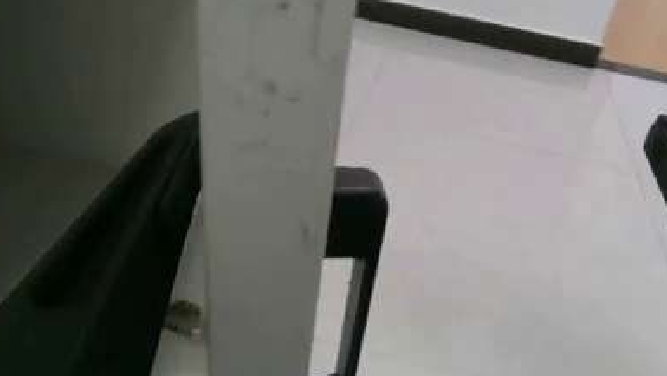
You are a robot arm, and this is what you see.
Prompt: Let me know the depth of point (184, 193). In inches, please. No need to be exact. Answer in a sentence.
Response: The camera is separated from point (184, 193) by 4 inches.

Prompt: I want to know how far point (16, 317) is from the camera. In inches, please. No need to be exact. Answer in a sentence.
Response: The depth of point (16, 317) is 3 inches.

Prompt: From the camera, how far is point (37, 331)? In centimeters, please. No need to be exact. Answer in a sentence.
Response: The estimated depth of point (37, 331) from the camera is 8 centimeters.

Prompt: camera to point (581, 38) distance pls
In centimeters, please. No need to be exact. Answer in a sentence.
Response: The distance from the camera to point (581, 38) is 163 centimeters.

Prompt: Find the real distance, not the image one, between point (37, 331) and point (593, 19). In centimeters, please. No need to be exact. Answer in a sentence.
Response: The direct distance between point (37, 331) and point (593, 19) works out to 179 centimeters.

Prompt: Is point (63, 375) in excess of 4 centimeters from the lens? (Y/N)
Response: Y

